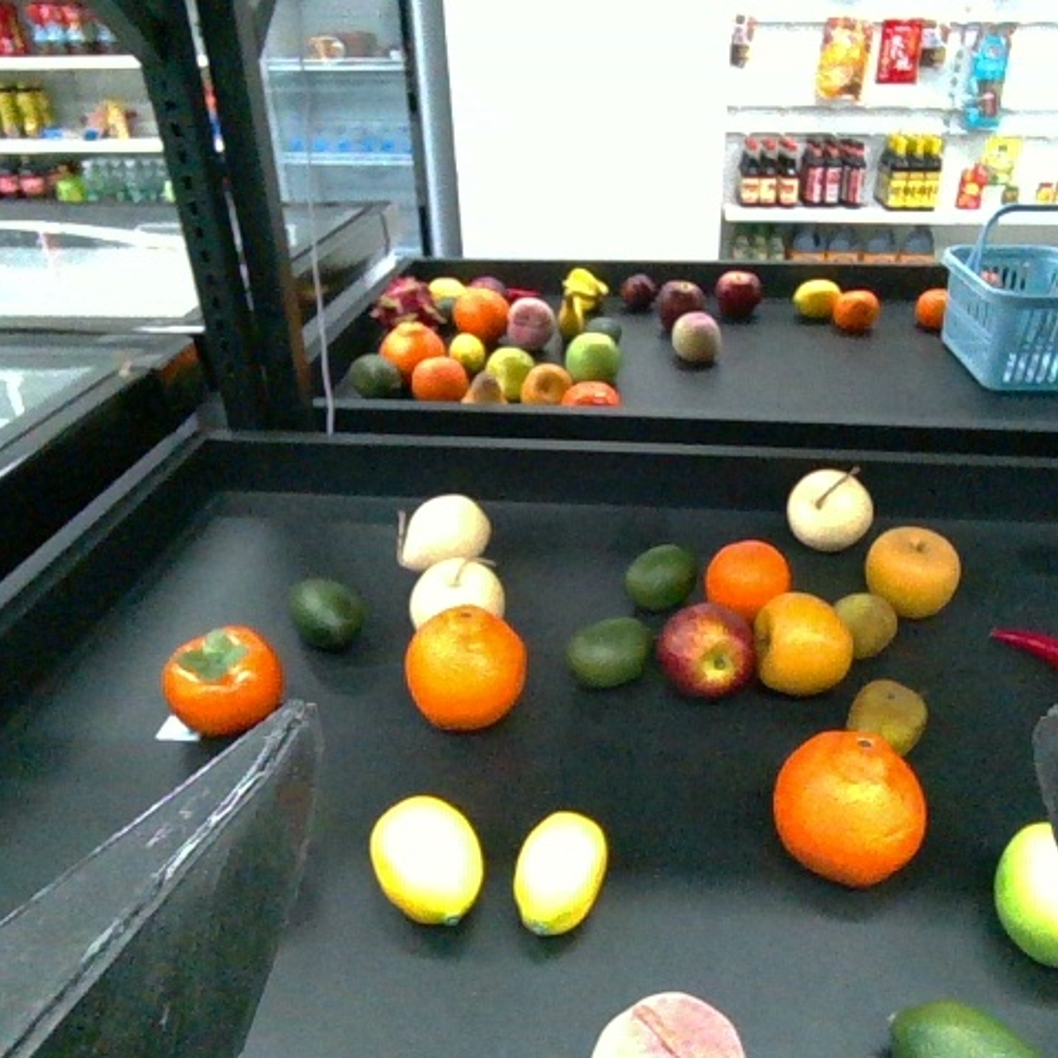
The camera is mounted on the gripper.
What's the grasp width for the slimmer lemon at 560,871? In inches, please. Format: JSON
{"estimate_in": 2.2}
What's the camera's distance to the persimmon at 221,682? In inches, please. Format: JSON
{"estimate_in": 26.7}
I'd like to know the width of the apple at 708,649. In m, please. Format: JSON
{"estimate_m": 0.079}
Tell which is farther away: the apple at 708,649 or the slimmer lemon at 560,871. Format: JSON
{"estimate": "apple"}
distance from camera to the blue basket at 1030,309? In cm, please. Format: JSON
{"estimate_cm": 134.2}
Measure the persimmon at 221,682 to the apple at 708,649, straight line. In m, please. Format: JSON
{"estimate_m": 0.385}
